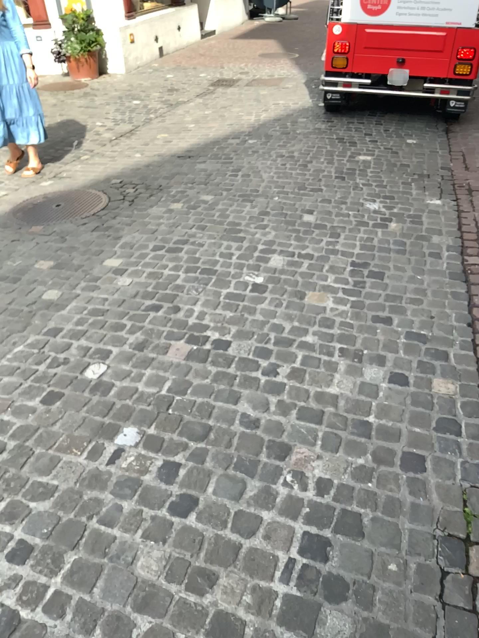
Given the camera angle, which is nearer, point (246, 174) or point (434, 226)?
point (434, 226)

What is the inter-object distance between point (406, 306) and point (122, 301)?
1464mm

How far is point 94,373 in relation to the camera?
229 cm

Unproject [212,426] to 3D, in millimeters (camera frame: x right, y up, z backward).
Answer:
(-100, -432, -2027)

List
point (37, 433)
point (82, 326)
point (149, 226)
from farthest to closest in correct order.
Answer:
point (149, 226) → point (82, 326) → point (37, 433)

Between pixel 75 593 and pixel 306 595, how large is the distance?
0.65 meters

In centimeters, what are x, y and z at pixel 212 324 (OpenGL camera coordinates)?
(-13, -6, -260)

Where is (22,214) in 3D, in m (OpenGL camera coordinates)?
(-1.60, 0.73, -3.97)

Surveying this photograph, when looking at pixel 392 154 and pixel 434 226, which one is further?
pixel 392 154

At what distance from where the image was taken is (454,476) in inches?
71.4

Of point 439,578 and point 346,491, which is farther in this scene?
point 346,491

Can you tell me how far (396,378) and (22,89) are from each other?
3928mm

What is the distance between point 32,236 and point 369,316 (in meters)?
2.30

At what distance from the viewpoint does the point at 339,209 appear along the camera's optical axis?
12.4 ft

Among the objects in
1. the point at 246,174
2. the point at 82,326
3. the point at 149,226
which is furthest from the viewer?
the point at 246,174

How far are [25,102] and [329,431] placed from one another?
3.92 meters

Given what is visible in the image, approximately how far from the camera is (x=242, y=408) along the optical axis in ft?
6.91

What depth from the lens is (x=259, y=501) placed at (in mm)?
1739

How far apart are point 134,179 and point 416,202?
2.24 meters

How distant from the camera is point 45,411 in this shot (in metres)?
2.11

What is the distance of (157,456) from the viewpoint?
1903mm

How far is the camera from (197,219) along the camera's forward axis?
3645 millimetres

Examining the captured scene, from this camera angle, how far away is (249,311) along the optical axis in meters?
2.69
